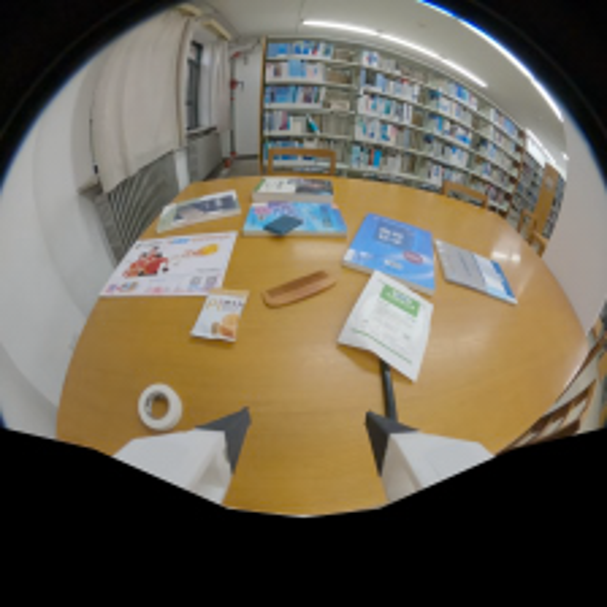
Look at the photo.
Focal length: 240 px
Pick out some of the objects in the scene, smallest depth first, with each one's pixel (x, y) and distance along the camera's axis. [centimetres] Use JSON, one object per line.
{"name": "white tape roll", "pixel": [174, 415], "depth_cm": 24.4}
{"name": "black pen", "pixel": [388, 394], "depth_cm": 28.6}
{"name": "small snack packet", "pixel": [220, 312], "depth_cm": 36.5}
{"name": "brown wooden comb", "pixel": [315, 283], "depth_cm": 43.2}
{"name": "gray book", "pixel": [462, 266], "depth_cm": 50.9}
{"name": "blue book", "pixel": [399, 250], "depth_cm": 52.6}
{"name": "dark blue square object", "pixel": [283, 226], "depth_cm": 54.8}
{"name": "blue book", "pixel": [315, 218], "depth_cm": 60.4}

